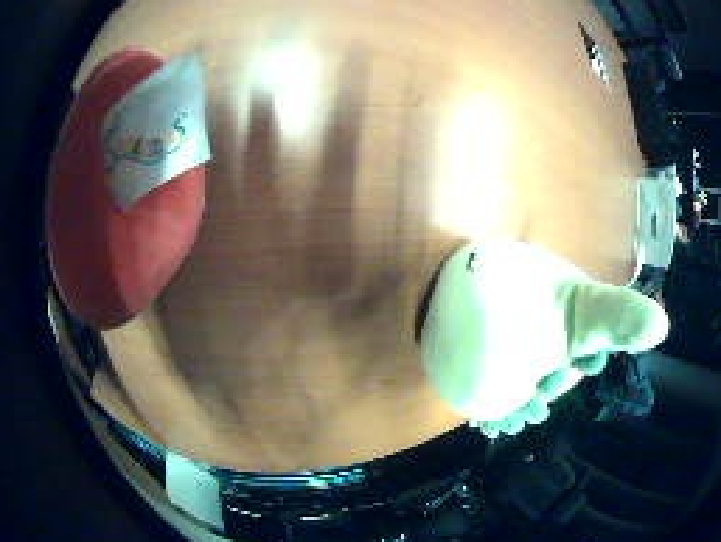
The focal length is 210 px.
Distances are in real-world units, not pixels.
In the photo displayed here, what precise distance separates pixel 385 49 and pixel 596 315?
197 mm

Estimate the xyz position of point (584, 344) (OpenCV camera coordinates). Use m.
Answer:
(0.086, 0.035, 0.051)

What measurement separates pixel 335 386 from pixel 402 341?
0.067 meters

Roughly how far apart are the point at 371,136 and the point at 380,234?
0.064 metres

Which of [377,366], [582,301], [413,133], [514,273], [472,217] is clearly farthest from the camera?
[377,366]

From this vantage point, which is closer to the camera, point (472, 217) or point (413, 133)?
point (413, 133)

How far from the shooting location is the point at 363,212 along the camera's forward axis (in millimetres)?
130

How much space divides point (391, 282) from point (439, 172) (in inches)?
3.41

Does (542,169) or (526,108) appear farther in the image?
(542,169)

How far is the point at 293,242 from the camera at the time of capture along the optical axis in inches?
5.02

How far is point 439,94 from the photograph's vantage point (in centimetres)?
11.0

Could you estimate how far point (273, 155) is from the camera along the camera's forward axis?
0.109 meters

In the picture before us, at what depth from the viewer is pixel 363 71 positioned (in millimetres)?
99

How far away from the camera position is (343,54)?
9.3 cm

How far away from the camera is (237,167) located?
0.107 m

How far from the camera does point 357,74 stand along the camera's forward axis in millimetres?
99

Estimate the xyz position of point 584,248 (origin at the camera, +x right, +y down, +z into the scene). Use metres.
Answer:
(0.359, -0.021, 0.211)

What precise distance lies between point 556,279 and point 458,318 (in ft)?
0.183

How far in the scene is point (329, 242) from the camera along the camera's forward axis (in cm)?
13.2

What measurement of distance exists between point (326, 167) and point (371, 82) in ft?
0.211

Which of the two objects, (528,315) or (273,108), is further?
(273,108)

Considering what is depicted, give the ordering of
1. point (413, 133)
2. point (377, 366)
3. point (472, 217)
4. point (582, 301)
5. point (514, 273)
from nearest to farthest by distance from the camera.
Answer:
point (582, 301) → point (514, 273) → point (413, 133) → point (472, 217) → point (377, 366)

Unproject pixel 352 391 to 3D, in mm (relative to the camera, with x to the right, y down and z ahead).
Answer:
(-12, 104, 173)
